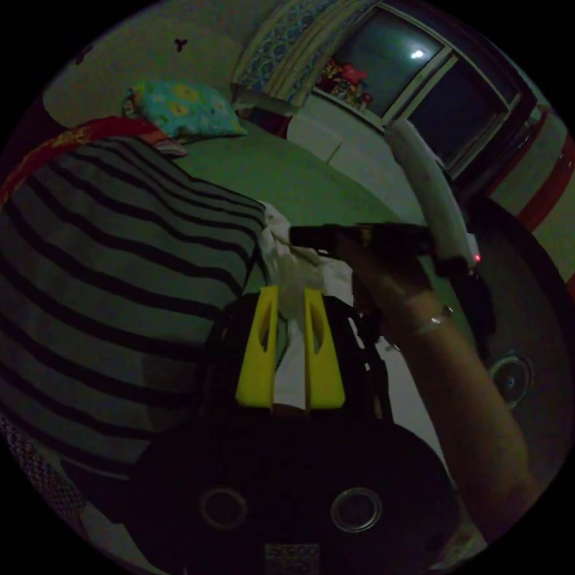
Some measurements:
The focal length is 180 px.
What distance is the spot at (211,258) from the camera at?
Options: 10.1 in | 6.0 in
10.1 in
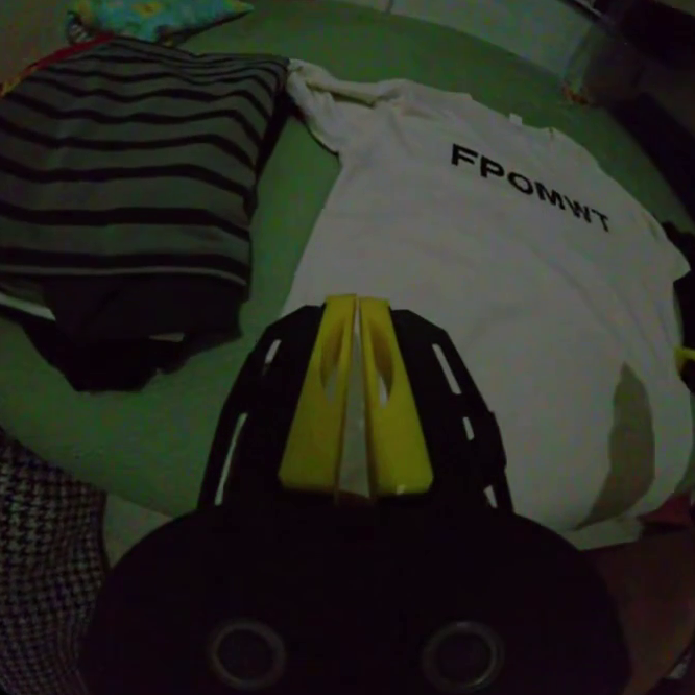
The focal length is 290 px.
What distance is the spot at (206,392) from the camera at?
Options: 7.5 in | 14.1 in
14.1 in
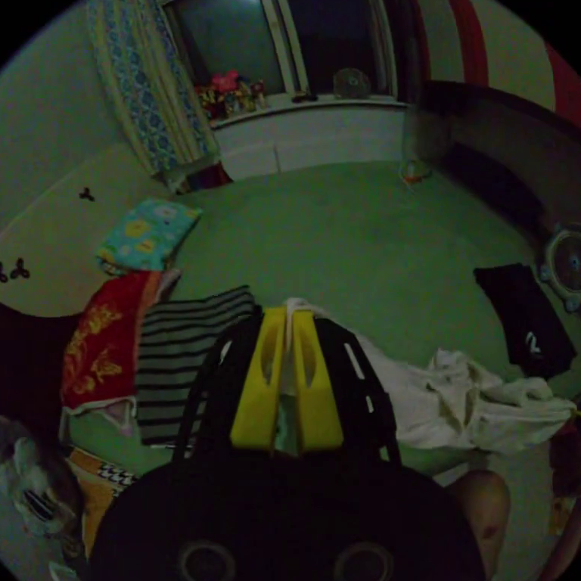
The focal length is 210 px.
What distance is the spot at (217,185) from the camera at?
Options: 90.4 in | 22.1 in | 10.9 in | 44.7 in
90.4 in
